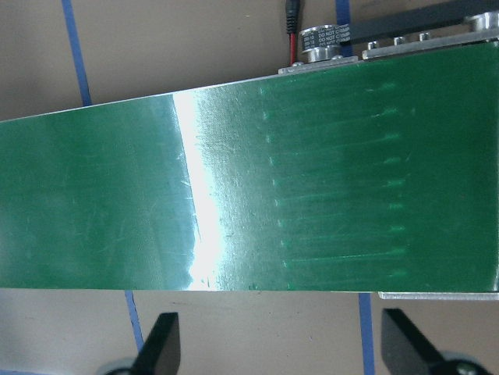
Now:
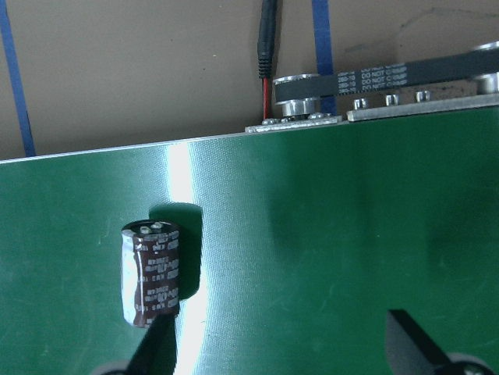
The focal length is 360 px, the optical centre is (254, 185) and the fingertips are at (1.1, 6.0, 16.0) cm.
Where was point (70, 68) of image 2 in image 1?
[122, 32]
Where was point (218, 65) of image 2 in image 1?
[251, 24]
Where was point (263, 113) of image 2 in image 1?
[290, 62]
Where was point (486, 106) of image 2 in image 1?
[474, 42]
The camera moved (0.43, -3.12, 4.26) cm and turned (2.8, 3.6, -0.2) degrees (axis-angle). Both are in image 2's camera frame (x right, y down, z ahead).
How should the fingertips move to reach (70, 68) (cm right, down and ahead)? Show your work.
Same point in image 1: (122, 32)
Lens distortion: small
Corrected for the turn = (122, 32) rotated by (-2.8, -3.6, 0.2) degrees = (99, 48)
Disparity in x = 99 - 70 = 29 px
Pixels from centre = 99 - 254 = -155 px
Depth = (focal length × move right - pixels from centre × move ahead) / disparity = (360 × 0.43 - (-155) × 4.26) / 29 = (154.8 - (-660.3)) / 29 = 815.1 / 29 = 28.1 cm
Right of the camera = (x - centre x) × depth / focal length = (70 - 254) × 28.1 / 360 = -14.4 cm
Down from the camera = (y - centre y) × depth / focal length = (68 - 185) × 28.1 / 360 = -9.1 cm
From the fingertips = (right, down, depth) - fingertips = (-14.4, -9.1, 28.1) - (1.1, 6.0, 16.0) = (-15.5, -15.1, 12.1) cm
Between the fingers? no
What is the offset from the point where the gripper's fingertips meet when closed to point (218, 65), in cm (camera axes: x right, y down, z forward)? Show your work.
Same point in image 1: (251, 24)
Lens distortion: small
Corrected for the turn = (251, 24) rotated by (-2.8, -3.6, 0.2) degrees = (229, 44)
Disparity in y = 44 - 65 = -21 px
Pixels from centre = 44 - 185 = -141 px
Depth = (focal length × move down - pixels from centre × move ahead) / disparity = (360 × (-3.12) - (-141) × 4.26) / (-21) = (-1123.2 - (-600.66)) / (-21) = -522.54 / (-21) = 24.9 cm
Right of the camera = (x - centre x) × depth / focal length = (218 - 254) × 24.9 / 360 = -2.5 cm
Down from the camera = (y - centre y) × depth / focal length = (65 - 185) × 24.9 / 360 = -8.3 cm
From the fingertips = (right, down, depth) - fingertips = (-2.5, -8.3, 24.9) - (1.1, 6.0, 16.0) = (-3.6, -14.3, 8.9) cm
Between the fingers? no
